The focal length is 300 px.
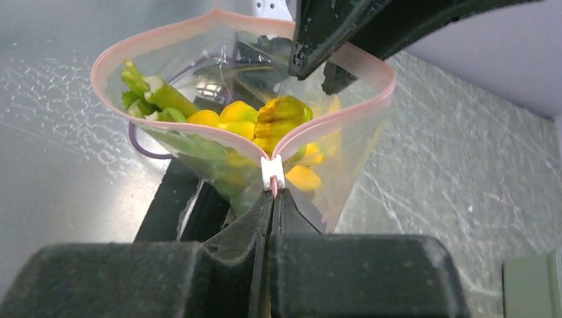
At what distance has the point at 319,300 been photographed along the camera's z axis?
0.030 meters

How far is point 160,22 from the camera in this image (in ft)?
1.720

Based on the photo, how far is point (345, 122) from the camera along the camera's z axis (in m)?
0.158

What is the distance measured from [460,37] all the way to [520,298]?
0.524 meters

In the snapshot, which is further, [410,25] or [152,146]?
[152,146]

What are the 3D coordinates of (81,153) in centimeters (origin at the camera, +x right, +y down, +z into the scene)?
(-28.0, -0.8, 41.9)

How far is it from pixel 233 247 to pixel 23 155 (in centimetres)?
46.6

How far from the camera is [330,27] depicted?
15.1 cm

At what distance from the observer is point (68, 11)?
488 millimetres

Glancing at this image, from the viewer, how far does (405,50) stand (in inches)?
26.64

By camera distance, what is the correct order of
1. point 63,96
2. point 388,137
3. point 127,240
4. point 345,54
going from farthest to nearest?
point 388,137, point 63,96, point 127,240, point 345,54

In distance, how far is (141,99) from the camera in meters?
0.192

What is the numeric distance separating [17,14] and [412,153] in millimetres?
714

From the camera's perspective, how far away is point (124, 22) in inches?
19.94

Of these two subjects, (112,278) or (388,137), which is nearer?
(112,278)

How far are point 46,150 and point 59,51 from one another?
165 mm

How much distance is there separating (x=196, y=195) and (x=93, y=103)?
20.9 centimetres

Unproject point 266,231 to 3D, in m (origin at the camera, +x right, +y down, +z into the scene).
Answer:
(-0.004, 0.022, 0.089)

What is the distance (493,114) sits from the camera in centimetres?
68.5

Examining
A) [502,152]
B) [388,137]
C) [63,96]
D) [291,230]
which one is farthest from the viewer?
[502,152]

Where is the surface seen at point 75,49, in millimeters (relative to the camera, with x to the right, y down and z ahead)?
(-324, -173, 468)

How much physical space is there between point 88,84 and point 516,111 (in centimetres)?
91.7

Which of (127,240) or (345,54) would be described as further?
(127,240)
